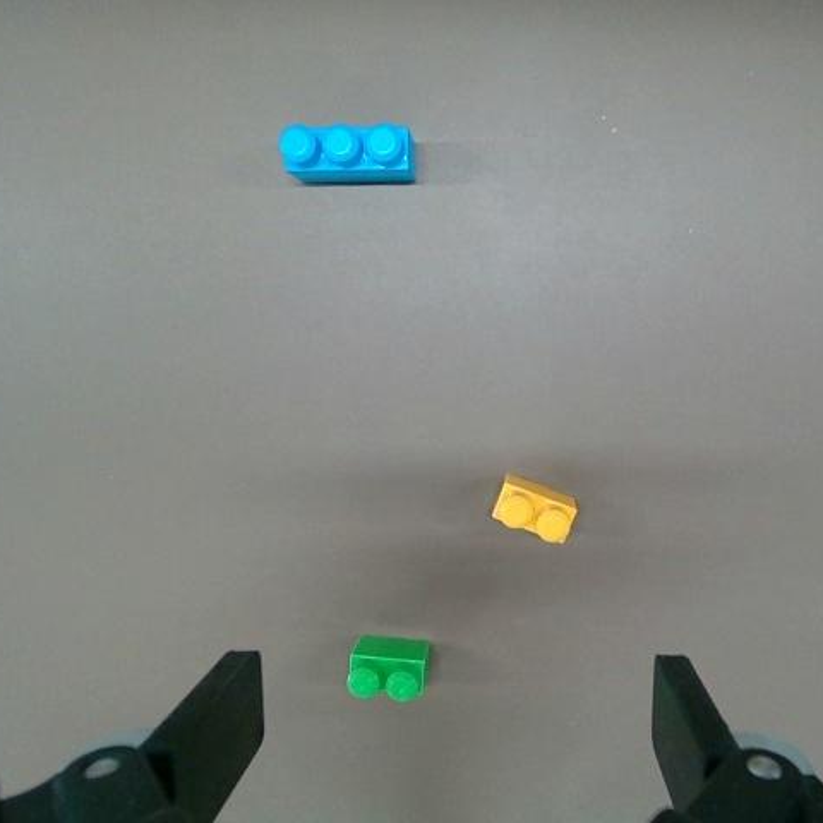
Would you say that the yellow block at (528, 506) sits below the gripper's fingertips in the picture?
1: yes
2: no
2
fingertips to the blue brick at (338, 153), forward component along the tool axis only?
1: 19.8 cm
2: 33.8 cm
2
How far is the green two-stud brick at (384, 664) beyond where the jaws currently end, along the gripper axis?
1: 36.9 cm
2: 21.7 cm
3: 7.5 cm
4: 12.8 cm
1
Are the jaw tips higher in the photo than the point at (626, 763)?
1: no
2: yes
2
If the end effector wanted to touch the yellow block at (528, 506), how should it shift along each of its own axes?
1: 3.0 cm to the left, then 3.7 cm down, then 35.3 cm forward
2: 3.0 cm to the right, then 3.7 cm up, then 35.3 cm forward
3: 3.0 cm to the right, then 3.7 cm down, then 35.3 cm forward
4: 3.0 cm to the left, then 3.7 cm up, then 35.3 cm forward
3
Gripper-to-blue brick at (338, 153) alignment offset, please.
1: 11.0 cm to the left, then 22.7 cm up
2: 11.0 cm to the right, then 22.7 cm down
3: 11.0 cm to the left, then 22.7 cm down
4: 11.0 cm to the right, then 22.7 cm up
1
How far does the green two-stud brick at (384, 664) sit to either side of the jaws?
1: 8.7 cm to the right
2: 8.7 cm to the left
2
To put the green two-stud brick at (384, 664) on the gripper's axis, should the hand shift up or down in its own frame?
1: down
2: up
1
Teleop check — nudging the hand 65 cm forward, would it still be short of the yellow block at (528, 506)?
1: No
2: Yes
1
